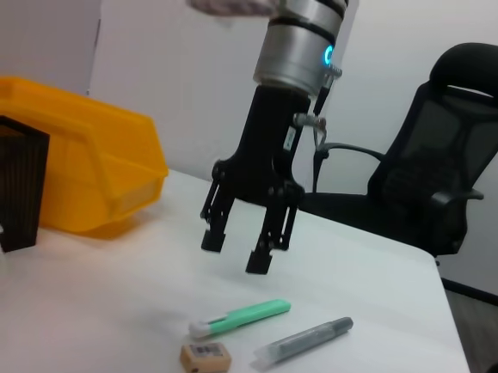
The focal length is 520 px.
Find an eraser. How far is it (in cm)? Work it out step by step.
Position in the image: (205, 358)
Edge pixels: (181, 361), (230, 357)
Size in pixels = sqrt((230 - 181)^2 + (361 - 357)^2) = 49 px
Actual size ≈ 3.6 cm
Distance = focal length * actual size / size in pixels = 520 * 3.6 / 49 = 38.2 cm
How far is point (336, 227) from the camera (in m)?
0.820
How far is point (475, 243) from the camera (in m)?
2.833
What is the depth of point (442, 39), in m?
2.544
